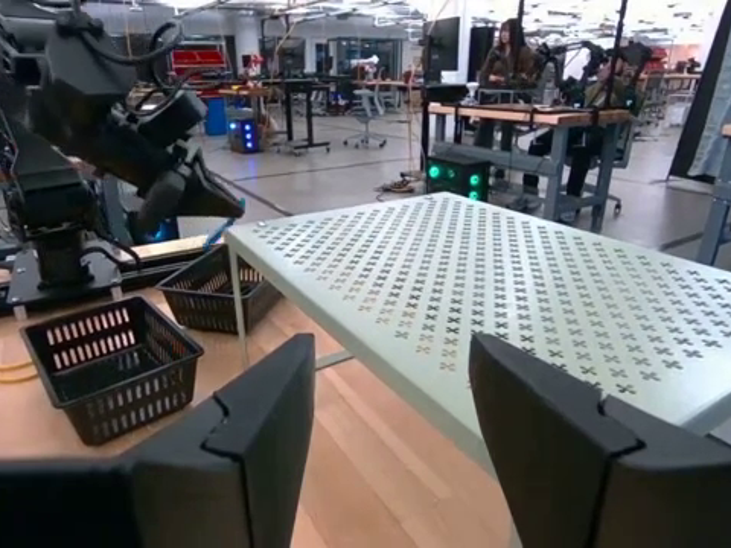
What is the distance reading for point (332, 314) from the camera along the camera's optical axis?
251mm

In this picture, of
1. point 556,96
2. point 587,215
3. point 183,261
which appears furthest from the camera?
point 587,215

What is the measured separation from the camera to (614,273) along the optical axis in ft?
0.993

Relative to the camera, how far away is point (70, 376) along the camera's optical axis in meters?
0.458

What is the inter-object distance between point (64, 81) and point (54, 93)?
0.82 inches

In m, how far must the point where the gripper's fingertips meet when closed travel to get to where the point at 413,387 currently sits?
0.092

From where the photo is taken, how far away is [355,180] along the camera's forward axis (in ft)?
14.025

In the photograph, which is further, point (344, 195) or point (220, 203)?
point (344, 195)

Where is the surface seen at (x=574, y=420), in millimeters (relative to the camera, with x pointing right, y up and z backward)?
(28, -20, -67)

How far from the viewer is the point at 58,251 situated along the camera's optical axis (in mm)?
588

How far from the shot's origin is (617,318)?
9.71 inches

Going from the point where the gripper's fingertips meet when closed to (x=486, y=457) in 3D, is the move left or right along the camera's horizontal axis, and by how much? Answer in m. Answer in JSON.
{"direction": "right", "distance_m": 0.033}

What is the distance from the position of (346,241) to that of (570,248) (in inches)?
6.17

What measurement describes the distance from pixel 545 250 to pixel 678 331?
0.389 feet

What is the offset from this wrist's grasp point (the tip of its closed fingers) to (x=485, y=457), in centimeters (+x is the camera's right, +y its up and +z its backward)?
(3.3, -4.4, -5.8)

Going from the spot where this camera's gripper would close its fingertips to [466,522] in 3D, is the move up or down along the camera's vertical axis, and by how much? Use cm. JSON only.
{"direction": "down", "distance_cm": 14.0}

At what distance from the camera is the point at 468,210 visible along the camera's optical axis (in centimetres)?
43.6

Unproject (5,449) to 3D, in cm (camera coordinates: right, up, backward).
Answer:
(-27.7, -13.5, -37.0)

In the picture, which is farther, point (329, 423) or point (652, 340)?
point (329, 423)

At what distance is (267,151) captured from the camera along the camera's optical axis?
544.0 cm

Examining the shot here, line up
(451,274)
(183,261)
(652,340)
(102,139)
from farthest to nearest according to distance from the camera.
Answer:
(183,261)
(102,139)
(451,274)
(652,340)

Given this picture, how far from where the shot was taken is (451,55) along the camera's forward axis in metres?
3.435

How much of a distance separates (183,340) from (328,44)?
5.146 metres

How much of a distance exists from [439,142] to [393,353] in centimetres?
358.8

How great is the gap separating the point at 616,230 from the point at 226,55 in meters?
4.025

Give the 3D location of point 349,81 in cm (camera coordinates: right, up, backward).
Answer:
(-16.6, 198.4, -506.4)
